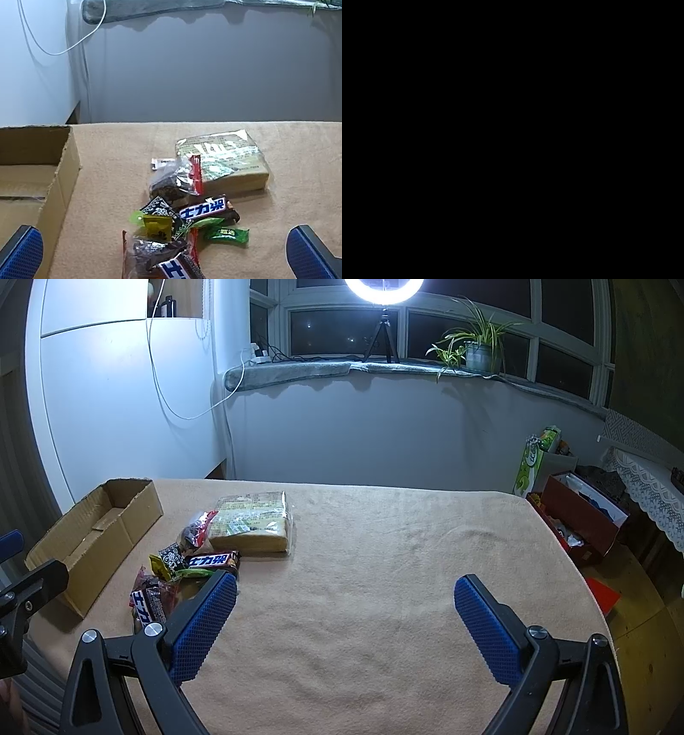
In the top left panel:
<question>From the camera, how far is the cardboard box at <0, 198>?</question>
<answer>Roughly 33.4 cm.</answer>
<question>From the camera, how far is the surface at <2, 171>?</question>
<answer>Roughly 38.4 cm.</answer>
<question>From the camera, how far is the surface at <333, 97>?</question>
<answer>Roughly 92.0 cm.</answer>
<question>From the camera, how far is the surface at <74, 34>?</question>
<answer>Roughly 79.8 cm.</answer>
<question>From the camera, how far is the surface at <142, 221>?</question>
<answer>Roughly 27.9 cm.</answer>
